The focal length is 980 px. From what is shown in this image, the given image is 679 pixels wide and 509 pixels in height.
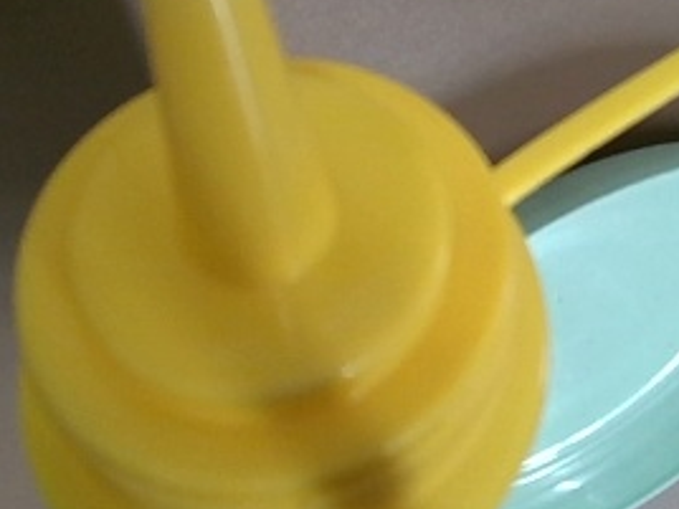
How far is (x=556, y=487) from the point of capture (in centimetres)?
37.7

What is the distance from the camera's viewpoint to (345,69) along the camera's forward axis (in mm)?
102

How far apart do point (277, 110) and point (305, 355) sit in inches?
0.82

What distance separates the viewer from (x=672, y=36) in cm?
24.1

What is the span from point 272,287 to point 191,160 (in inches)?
0.53

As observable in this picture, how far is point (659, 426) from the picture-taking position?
373 mm

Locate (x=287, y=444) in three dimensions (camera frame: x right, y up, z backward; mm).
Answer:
(-4, -16, -85)

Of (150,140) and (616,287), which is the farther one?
(616,287)

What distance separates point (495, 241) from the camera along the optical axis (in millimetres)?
93

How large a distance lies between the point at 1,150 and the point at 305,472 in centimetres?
12.7

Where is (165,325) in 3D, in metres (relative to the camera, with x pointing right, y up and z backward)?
(-0.015, -0.006, -0.086)

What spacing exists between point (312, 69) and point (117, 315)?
3.2 centimetres

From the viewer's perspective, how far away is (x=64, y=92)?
0.18 metres

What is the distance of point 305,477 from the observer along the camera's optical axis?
8.5cm

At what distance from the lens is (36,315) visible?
0.296 ft

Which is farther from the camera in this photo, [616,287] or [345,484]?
[616,287]

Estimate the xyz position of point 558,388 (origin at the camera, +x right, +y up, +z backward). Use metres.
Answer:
(0.076, -0.046, -0.340)

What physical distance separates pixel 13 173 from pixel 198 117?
0.13 m

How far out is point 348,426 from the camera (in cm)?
8.5

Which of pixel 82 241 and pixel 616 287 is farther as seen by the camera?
pixel 616 287
